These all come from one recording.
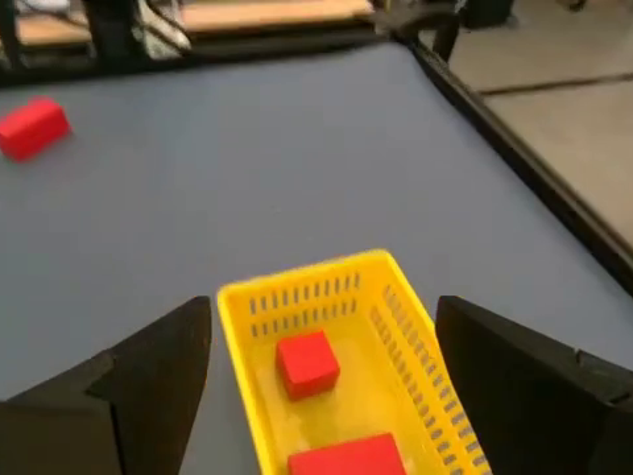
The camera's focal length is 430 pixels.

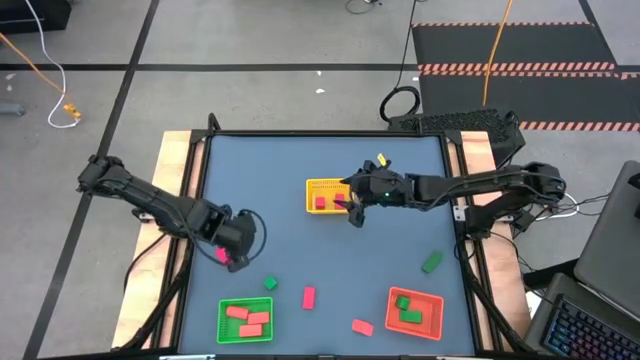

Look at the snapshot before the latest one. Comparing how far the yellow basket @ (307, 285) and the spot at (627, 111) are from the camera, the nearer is the yellow basket @ (307, 285).
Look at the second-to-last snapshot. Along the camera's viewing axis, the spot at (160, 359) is 7.0 centimeters out.
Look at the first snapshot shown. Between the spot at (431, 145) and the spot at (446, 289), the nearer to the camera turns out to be the spot at (446, 289).
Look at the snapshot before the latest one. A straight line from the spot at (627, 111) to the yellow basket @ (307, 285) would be 253.2 centimeters long.
